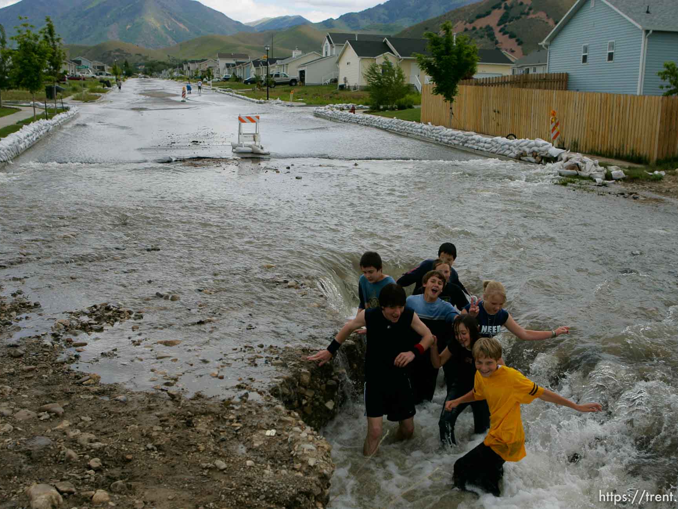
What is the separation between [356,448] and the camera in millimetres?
6008

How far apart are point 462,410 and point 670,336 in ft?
10.2

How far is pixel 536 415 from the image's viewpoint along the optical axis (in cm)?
644

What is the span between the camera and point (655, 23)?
29247 mm

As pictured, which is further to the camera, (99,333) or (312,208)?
(312,208)

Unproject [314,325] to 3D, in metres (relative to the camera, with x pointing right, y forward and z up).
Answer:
(-0.28, 7.68, -0.82)

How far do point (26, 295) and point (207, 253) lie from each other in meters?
2.96

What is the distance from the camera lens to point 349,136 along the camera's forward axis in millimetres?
30156

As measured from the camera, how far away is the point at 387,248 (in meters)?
11.2

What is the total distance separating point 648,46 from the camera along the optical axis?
2925cm

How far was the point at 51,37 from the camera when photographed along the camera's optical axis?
1652 inches

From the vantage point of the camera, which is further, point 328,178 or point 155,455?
point 328,178

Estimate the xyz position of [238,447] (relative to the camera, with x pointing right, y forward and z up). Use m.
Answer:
(-0.76, 5.03, -1.46)

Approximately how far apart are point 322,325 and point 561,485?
318 centimetres

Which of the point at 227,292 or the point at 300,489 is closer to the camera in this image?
the point at 300,489

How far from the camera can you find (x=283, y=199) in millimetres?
15194

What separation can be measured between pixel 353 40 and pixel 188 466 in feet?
244

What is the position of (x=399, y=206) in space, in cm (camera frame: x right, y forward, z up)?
(135, 1474, 107)

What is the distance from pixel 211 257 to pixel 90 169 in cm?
1029

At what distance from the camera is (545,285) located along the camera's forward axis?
9.62 meters

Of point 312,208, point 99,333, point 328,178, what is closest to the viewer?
point 99,333

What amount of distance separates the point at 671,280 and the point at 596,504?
549cm

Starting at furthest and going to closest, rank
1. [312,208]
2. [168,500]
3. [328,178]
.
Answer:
[328,178] → [312,208] → [168,500]
